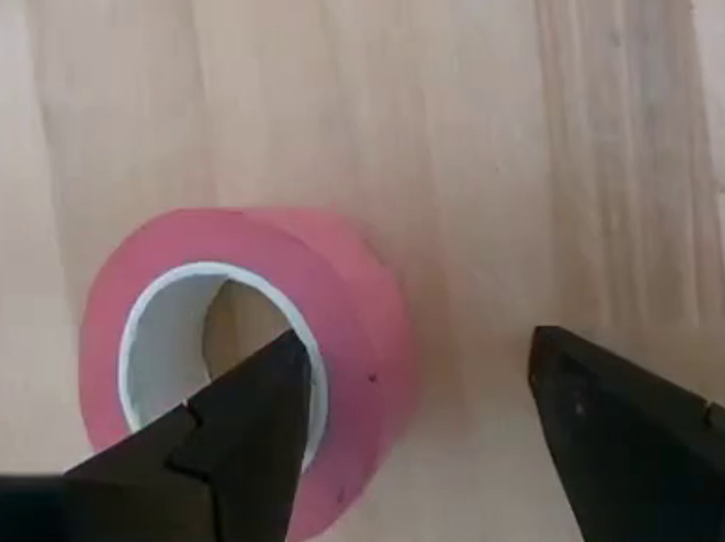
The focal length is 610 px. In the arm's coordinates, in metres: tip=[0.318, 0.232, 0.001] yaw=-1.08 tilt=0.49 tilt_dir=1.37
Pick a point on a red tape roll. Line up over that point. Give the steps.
Red tape roll: pixel (358, 334)
Spot straight below the gripper: (421, 351)
Gap right in the picture ≈ -0.007 m
Gap up in the picture ≈ 0.005 m
Picture right, in the arm's axes = (cos(yaw), sin(yaw)) = (cos(-1.08), sin(-1.08)) = (0.471, -0.882)
Picture up, in the arm's axes = (-sin(yaw), cos(yaw)) = (0.882, 0.471)
Move = gap right × picture right + gap up × picture up = -0.007 × (0.471, -0.882) + 0.005 × (0.882, 0.471) = (0.001, 0.009) m
Goal = tip + move = (0.318, 0.232) + (0.001, 0.009) = (0.319, 0.241) m
Length of the move = √(0.001² + 0.009²) = 0.009 m
Lined up already (within 0.02 m)? 0.009 < 0.02, so yes
